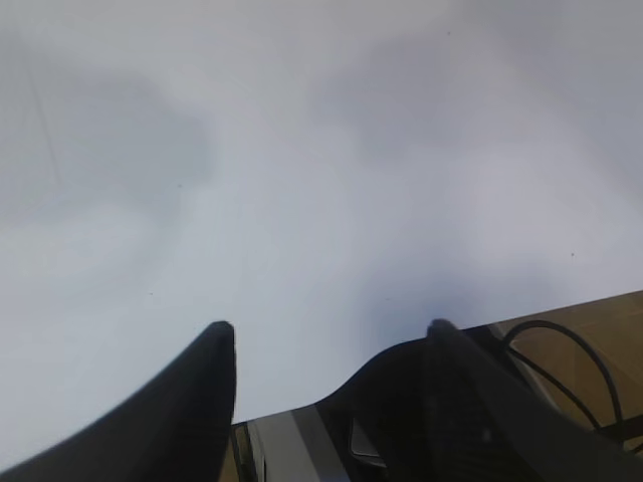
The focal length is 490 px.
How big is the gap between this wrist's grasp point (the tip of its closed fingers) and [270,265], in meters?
0.14

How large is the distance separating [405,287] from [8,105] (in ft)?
0.69

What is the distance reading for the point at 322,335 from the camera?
27.1 centimetres

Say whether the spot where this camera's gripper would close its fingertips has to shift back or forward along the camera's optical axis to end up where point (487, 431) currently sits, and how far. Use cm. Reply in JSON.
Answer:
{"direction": "back", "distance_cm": 4.0}

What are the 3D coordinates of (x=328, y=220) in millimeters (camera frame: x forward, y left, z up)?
(259, -3, 2)

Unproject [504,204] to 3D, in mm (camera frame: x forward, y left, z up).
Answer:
(283, -104, 11)

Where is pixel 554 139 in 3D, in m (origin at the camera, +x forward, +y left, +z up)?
(0.282, -0.132, 0.048)

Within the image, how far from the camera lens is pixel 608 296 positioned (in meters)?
0.31

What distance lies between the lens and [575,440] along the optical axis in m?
0.07

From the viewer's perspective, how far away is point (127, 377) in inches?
9.79

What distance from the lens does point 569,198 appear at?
0.958 feet

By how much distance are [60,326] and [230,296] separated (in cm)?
8.0

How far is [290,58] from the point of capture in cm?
24.0

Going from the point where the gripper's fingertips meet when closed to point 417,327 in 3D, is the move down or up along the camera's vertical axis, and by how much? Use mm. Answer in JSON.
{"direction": "down", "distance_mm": 28}

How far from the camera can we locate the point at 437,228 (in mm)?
276

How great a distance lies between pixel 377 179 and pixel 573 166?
0.12 metres

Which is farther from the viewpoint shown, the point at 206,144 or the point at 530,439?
the point at 206,144

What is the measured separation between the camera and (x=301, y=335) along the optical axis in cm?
26.8

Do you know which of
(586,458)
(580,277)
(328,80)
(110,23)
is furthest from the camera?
(580,277)

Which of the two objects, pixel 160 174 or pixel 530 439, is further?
pixel 160 174

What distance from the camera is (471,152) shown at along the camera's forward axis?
0.893 feet

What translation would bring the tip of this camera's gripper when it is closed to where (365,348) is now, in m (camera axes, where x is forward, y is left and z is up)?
(0.158, -0.022, -0.039)

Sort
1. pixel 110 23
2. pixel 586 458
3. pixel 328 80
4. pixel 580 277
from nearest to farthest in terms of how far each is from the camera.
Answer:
1. pixel 586 458
2. pixel 110 23
3. pixel 328 80
4. pixel 580 277

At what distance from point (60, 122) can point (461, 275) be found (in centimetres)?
22.0

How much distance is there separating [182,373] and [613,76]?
29.2cm

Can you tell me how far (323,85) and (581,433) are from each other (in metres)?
0.20
